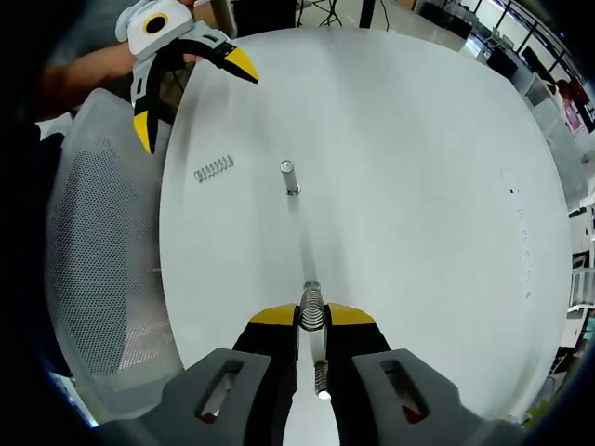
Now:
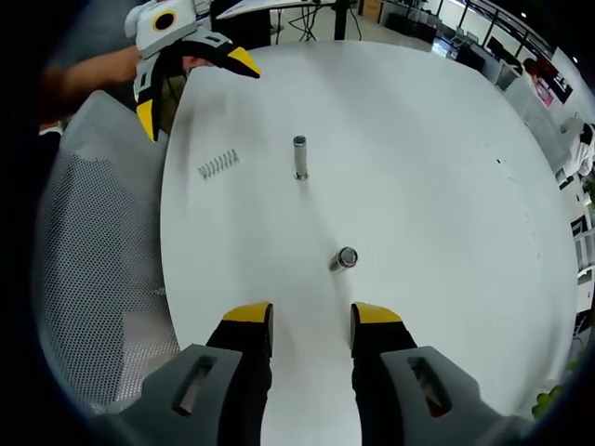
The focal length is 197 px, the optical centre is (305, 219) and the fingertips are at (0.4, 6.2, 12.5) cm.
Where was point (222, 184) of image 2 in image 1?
[216, 190]
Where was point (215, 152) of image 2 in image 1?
[211, 156]
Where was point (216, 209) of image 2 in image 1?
[209, 215]
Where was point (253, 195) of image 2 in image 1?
[244, 206]
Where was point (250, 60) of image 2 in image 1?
[248, 64]
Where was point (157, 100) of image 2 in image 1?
[153, 109]
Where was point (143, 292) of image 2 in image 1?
[142, 273]
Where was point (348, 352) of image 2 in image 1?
[322, 354]
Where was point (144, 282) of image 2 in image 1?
[143, 265]
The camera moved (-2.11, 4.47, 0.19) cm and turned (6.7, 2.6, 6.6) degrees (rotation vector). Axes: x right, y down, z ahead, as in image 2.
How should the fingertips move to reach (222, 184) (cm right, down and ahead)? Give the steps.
Same point in image 1: (216, 190)
Lens distortion: small
With the camera's turn undone = (216, 190) rotated by (-6.7, -2.6, -6.6) degrees = (204, 224)
Shift in y = 224 - 184 = 40 px
Pixels from centre = 224 - 219 = 5 px
Depth = (focal length * move down - pixels from centre * move ahead) / shift = (197 * 4.47 - 5 * 0.19) / 40 = (880.59 - 0.95) / 40 = 879.64 / 40 = 22.0 cm
Right of the camera ≈ -10.0 cm
Down from the camera ≈ -4.2 cm
From the fingertips = (right, down, depth) - fingertips = (-10.0, -4.2, 22.0) - (0.4, 6.2, 12.5) = (-10.4, -10.4, 9.5) cm
Between the fingers? no
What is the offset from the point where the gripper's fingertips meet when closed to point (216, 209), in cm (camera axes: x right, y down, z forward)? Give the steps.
Same point in image 1: (209, 215)
Lens distortion: small
With the camera's turn undone = (209, 215) rotated by (-6.7, -2.6, -6.6) degrees = (198, 250)
Shift in y = 250 - 209 = 41 px
Pixels from centre = 250 - 219 = 31 px
Depth = (focal length * move down - pixels from centre * move ahead) / shift = (197 * 4.47 - 31 * 0.19) / 41 = (880.59 - 5.89) / 41 = 874.7 / 41 = 21.3 cm
Right of the camera ≈ -10.4 cm
Down from the camera ≈ -1.2 cm
From the fingertips = (right, down, depth) - fingertips = (-10.4, -1.2, 21.3) - (0.4, 6.2, 12.5) = (-10.8, -7.4, 8.8) cm
Between the fingers? no
